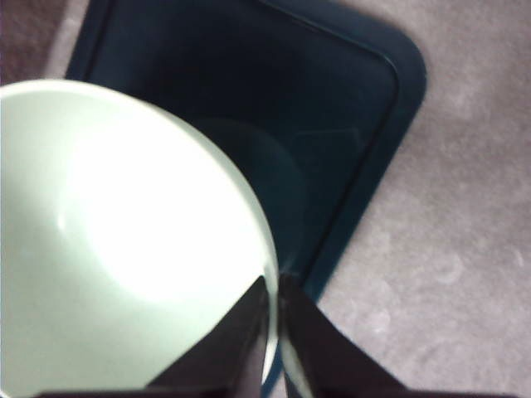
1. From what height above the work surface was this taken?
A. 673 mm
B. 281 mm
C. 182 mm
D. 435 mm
C.
